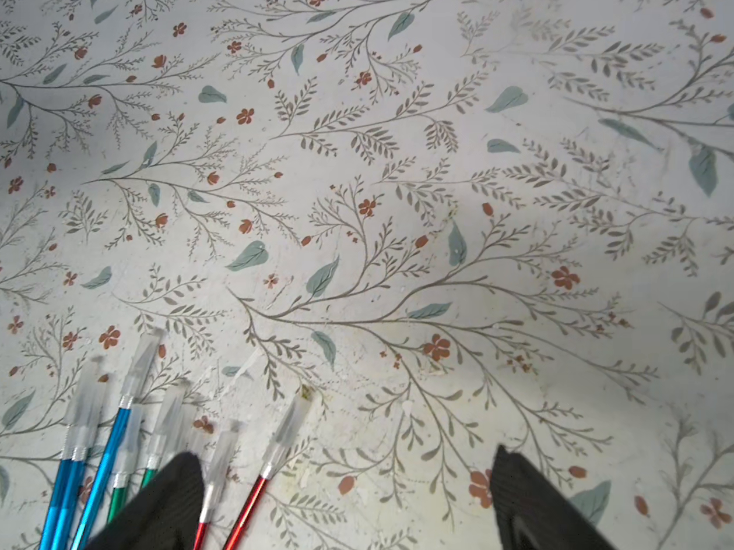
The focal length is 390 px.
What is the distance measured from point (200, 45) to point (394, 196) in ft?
0.839

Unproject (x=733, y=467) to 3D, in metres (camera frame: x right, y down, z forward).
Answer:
(0.188, 0.092, 0.215)

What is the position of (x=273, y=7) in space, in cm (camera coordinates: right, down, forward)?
(-9.2, -24.5, 36.8)

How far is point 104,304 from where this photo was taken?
12.00 inches

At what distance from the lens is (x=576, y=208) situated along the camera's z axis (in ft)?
0.869

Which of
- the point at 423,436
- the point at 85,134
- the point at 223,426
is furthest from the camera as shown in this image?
the point at 85,134

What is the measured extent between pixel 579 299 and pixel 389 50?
237 mm

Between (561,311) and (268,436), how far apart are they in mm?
199

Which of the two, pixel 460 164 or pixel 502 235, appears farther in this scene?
pixel 460 164

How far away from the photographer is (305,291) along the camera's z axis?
0.921 ft

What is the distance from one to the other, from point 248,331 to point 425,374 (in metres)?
0.126

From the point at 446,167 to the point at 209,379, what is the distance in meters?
0.222

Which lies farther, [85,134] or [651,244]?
[85,134]

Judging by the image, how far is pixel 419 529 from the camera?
0.229 metres

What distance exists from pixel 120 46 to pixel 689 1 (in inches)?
20.13

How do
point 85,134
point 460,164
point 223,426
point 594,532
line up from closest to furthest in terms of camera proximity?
point 594,532, point 223,426, point 460,164, point 85,134

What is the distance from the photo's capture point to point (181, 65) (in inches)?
14.43

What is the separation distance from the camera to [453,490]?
23.2 cm

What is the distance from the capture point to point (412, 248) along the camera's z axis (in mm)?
276

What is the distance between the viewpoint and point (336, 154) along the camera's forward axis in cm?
30.8

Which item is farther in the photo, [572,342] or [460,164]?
[460,164]

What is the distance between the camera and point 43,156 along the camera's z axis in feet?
1.191

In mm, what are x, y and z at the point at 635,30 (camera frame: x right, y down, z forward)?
(202, -173, 295)
